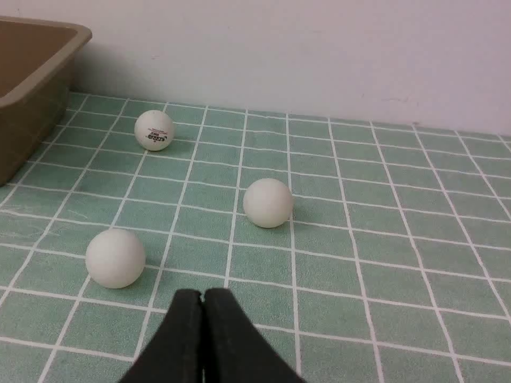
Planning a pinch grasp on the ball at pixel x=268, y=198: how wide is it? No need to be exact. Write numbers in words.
Four centimetres.
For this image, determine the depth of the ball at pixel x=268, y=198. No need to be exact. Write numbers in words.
Thirty-eight centimetres.
